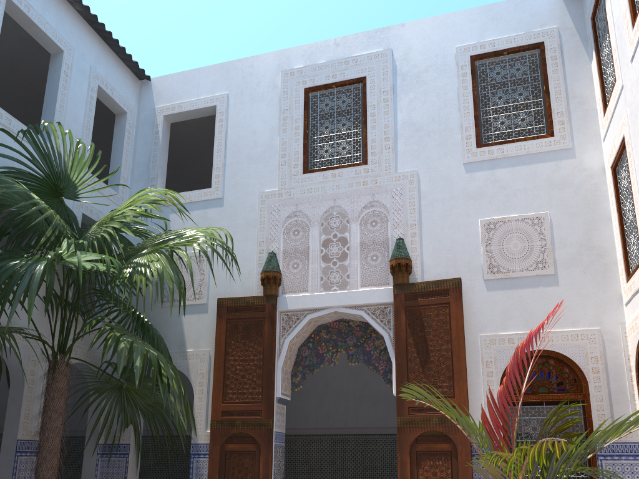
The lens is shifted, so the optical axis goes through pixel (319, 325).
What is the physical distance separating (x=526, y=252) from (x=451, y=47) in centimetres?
219

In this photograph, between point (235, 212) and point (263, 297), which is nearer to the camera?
point (263, 297)

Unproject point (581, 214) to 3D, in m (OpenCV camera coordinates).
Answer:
(2.15, -0.91, 4.48)

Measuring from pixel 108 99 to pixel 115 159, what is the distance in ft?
2.00

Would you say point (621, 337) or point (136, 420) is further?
point (136, 420)

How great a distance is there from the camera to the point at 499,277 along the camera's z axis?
4.54 metres

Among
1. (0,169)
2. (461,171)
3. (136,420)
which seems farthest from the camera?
(136,420)

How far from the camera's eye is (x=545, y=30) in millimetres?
4948

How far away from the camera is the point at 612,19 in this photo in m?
4.00

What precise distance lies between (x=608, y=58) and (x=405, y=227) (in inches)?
84.8

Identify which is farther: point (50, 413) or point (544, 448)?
point (50, 413)

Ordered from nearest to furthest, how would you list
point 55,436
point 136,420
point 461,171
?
point 55,436 < point 461,171 < point 136,420

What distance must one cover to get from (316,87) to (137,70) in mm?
2143

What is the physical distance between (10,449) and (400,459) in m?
3.09

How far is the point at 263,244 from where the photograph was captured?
5.28m

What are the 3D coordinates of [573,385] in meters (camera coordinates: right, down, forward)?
(1.96, 0.46, 4.21)

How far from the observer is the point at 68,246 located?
10.7 ft

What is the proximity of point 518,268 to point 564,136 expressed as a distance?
1.24 m

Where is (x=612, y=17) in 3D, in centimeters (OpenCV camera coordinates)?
(214, -225, 400)

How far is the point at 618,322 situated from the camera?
4204 millimetres

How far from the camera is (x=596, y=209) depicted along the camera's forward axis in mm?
4451

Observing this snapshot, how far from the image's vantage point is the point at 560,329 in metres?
4.32

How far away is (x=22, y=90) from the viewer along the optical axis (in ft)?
21.2
